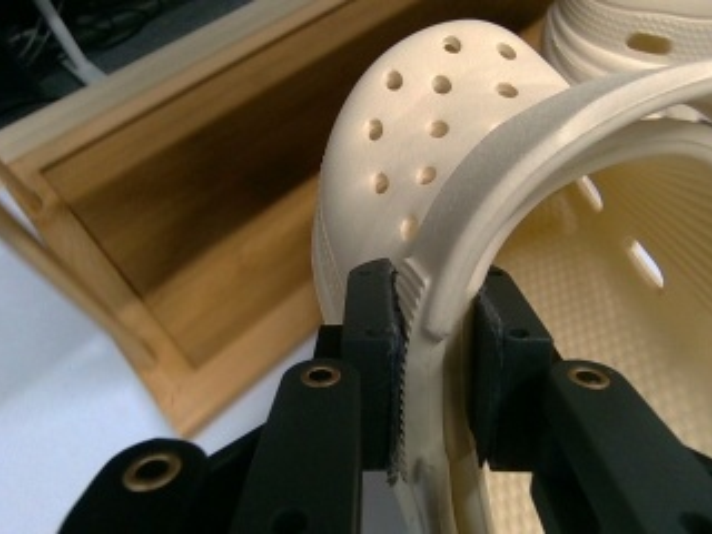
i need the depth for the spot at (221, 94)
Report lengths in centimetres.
33.2

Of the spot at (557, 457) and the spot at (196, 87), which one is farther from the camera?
spot at (196, 87)

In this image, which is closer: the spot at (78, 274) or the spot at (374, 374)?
spot at (374, 374)

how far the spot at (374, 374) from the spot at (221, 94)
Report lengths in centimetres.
30.2

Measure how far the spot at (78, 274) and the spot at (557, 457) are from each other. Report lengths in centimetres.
25.2

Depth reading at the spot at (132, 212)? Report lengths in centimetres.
27.8

